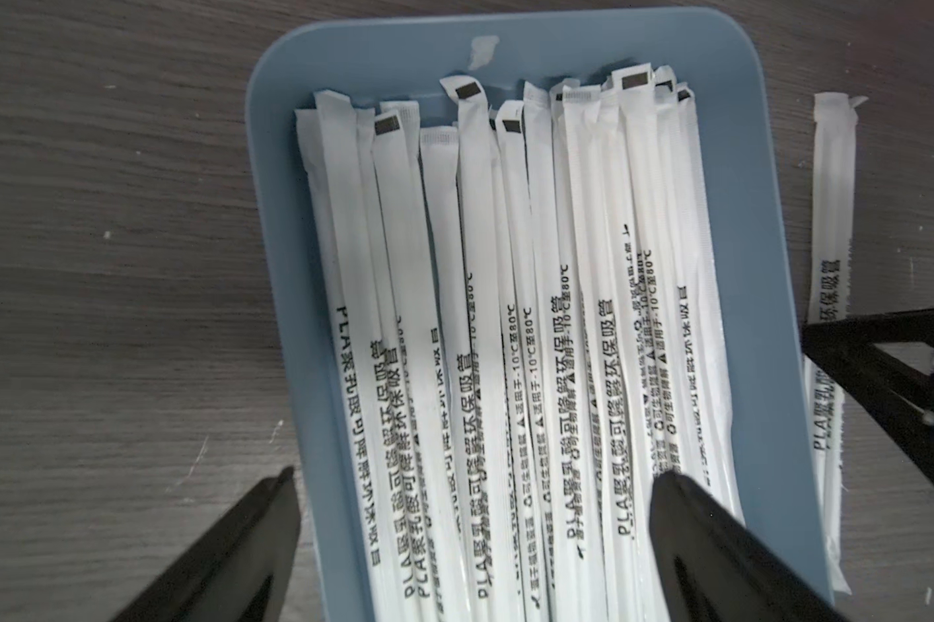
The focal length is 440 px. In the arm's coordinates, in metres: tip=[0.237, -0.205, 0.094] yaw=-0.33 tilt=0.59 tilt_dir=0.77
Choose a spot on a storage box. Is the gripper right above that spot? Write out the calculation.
Storage box: pixel (377, 60)
Going straight down, the gripper lands at: (405, 410)
Offset right in the picture ~ -0.014 m
Offset up in the picture ~ 0.117 m
Picture right, in the arm's axes = (cos(yaw), sin(yaw)) = (cos(-0.33), sin(-0.33)) = (0.946, -0.324)
Picture up, in the arm's axes = (-sin(yaw), cos(yaw)) = (0.324, 0.946)
Move = offset right * picture right + offset up * picture up = -0.014 * (0.946, -0.324) + 0.117 * (0.324, 0.946) = (0.025, 0.115) m
Goal = tip + move = (0.237, -0.205) + (0.025, 0.115) = (0.262, -0.090) m
Distance to move = sqrt(0.025**2 + 0.115**2) = 0.118 m
Lined up (within 0.02 m)? 0.118 >= 0.02, so no
